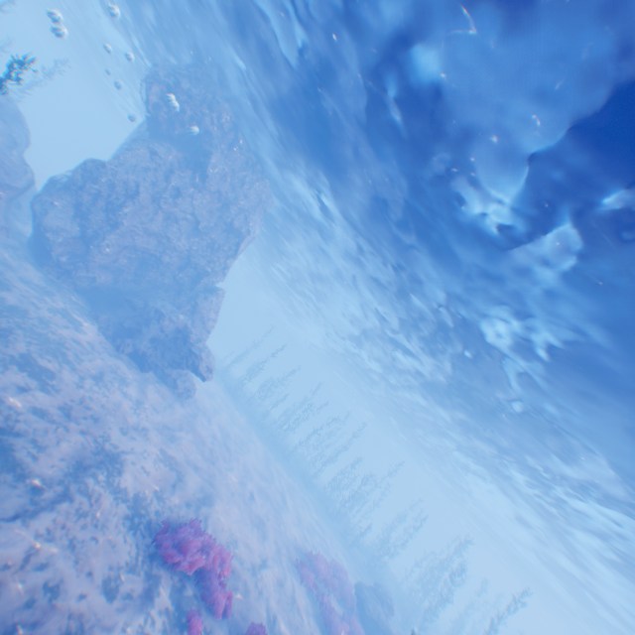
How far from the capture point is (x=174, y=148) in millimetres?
17484

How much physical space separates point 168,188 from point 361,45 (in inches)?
480

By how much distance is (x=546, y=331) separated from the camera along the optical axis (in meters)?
10.9

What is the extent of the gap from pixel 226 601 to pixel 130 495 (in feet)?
12.4

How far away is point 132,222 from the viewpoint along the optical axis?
16.1 meters

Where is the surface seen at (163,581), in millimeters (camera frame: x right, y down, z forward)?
(-3519, 6031, 7242)

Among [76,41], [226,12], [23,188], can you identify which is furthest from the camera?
[76,41]

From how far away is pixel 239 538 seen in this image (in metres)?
11.8

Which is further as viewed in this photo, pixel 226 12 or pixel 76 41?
pixel 76 41

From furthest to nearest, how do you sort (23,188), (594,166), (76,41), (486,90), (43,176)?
(76,41) → (43,176) → (23,188) → (486,90) → (594,166)

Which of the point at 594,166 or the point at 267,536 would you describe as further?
the point at 267,536

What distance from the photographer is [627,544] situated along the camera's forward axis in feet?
53.9

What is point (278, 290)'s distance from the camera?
45438 mm

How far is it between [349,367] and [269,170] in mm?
29055

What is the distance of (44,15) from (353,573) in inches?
2906

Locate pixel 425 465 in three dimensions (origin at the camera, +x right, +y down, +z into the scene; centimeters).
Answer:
(1665, 2294, 4909)

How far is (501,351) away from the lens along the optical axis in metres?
13.7

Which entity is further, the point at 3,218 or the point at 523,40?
the point at 3,218

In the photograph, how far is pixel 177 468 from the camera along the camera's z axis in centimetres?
1167

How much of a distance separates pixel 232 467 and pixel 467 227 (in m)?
15.8

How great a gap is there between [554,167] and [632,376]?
686 centimetres

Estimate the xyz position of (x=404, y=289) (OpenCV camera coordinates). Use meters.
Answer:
(4.55, -1.48, 16.62)

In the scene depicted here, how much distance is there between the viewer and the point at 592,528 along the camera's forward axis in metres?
18.3
